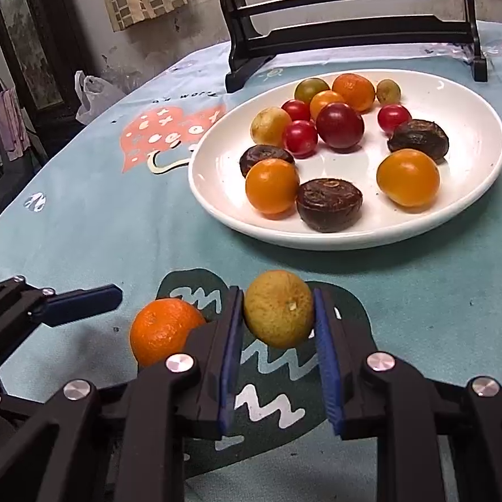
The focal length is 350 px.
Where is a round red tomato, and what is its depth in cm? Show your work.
Location: (340, 126)
Edge pixels: (322, 109), (357, 143)
Span in pixels = sqrt((357 - 322)**2 + (143 - 109)**2) = 49 px
True span ~ 4.0 cm
Distance from the camera = focal length * true span / span in pixels = 350 * 4.0 / 49 = 28.6 cm
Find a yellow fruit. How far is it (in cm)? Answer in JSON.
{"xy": [277, 297], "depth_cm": 10.9}
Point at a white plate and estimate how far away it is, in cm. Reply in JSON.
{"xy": [476, 131], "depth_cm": 25.2}
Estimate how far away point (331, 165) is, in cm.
28.0
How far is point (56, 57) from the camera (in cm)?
121.7
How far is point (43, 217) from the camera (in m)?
0.35
